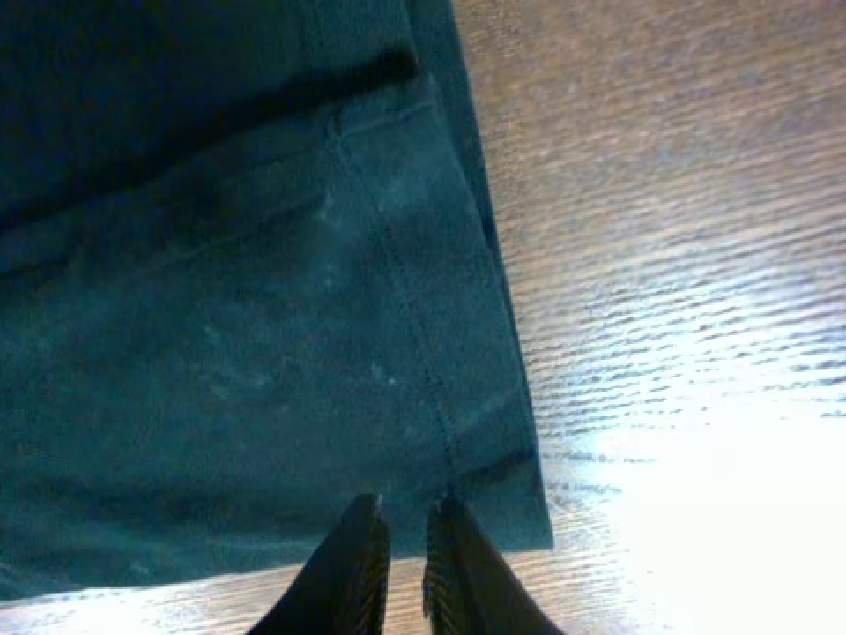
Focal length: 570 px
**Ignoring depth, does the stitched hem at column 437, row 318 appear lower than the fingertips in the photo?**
no

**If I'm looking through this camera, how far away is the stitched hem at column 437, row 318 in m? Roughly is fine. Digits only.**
0.16

